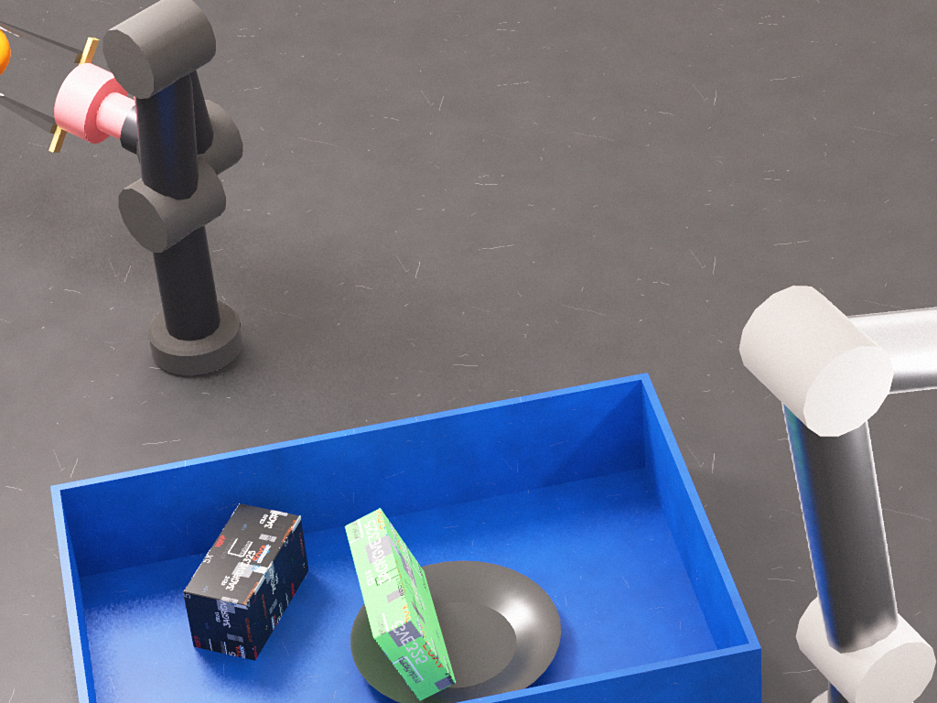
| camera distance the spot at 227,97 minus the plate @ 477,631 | 77 centimetres |
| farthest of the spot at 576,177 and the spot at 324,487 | the spot at 576,177 |
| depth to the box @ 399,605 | 251 centimetres |
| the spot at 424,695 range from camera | 255 centimetres |
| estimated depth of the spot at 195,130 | 284 centimetres |
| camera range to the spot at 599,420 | 277 centimetres |
